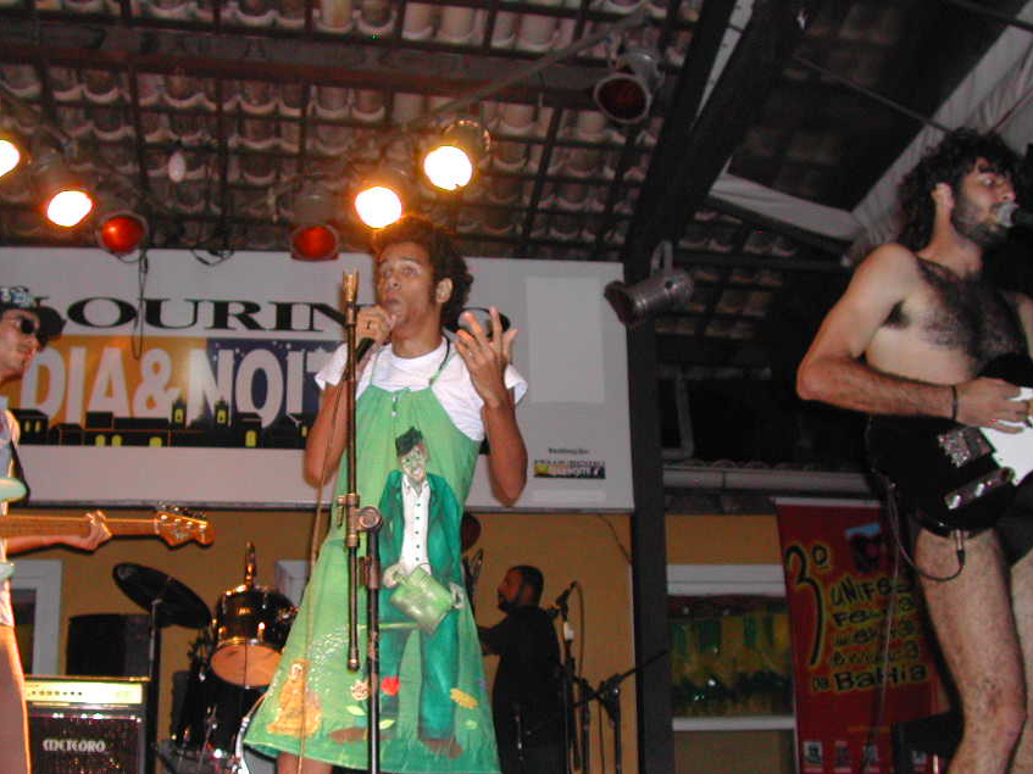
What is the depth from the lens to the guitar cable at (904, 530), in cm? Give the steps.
Opposite edges: (882, 499), (966, 560)
Actual span across the view ~ 20.8 cm
Span in the image = sqrt((966 - 882)**2 + (560 - 499)**2) = 104 px
Focal length ~ 1370 px
Depth = focal length * actual span / span in the image = 1370 * 20.8 / 104 = 274.0 cm
